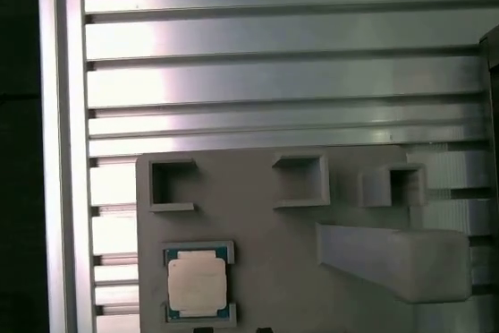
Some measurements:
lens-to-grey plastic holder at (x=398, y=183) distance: 26.7 cm
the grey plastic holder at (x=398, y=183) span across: 4.7 cm
